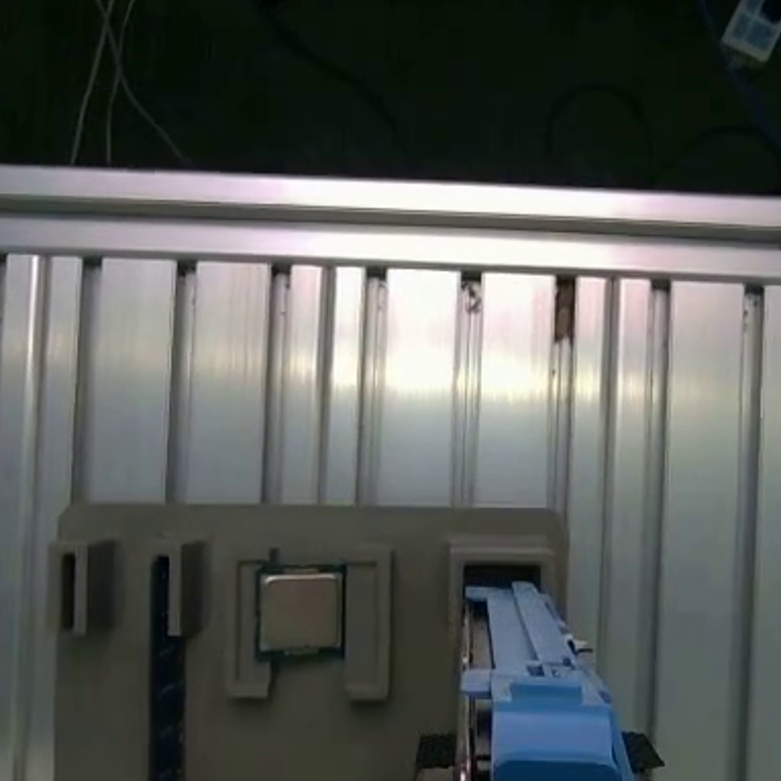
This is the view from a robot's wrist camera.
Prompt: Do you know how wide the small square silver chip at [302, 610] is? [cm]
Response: 3.3 centimetres

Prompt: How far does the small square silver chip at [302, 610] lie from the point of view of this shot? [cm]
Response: 31.9 centimetres

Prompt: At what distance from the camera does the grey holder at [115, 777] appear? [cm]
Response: 32.4 centimetres

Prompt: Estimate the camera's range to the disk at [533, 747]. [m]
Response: 0.121 metres

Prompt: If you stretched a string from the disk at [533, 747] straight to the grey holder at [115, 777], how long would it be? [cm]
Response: 27.0 centimetres

